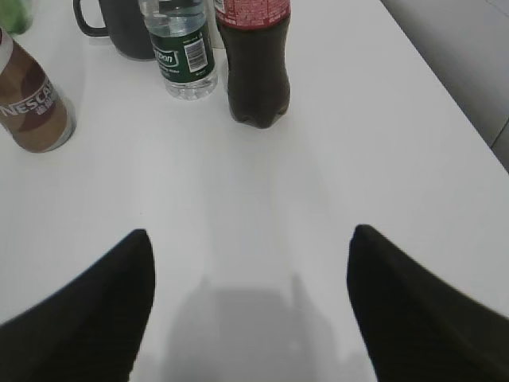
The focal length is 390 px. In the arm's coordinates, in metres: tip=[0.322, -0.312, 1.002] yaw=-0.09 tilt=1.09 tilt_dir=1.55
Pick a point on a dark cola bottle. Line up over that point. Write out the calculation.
Dark cola bottle: at (253, 60)
Spot straight below the gripper: (281, 368)
Gap right in the image ≈ -0.006 m
Gap up in the image ≈ 0.203 m
Image right, in the arm's axes = (cos(yaw), sin(yaw)) = (cos(-0.09), sin(-0.09)) = (0.996, -0.090)
Image up, in the arm's axes = (-sin(yaw), cos(yaw)) = (0.090, 0.996)
Move = gap right * image right + gap up * image up = -0.006 * (0.996, -0.090) + 0.203 * (0.090, 0.996) = (0.012, 0.203) m
New position = tip + move = (0.322, -0.312) + (0.012, 0.203) = (0.334, -0.109) m
Distance to move = sqrt(0.012^2 + 0.203^2) = 0.203 m
Lined up before moving (within 0.02 m)? 0.203 >= 0.02, so no
